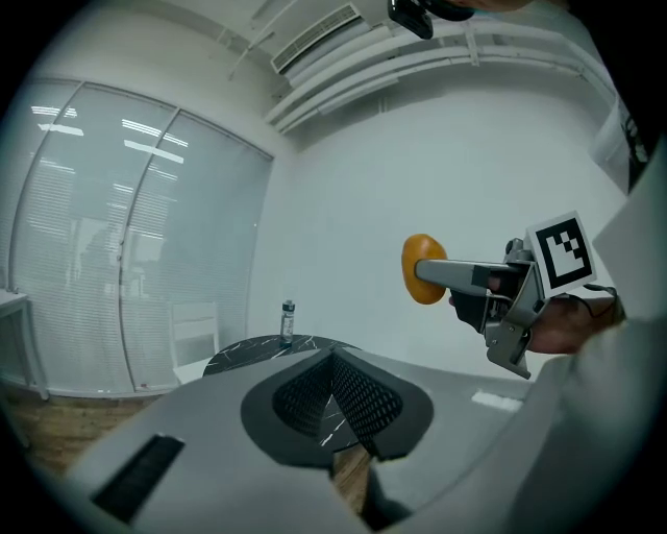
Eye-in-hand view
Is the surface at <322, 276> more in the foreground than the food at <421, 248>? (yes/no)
no
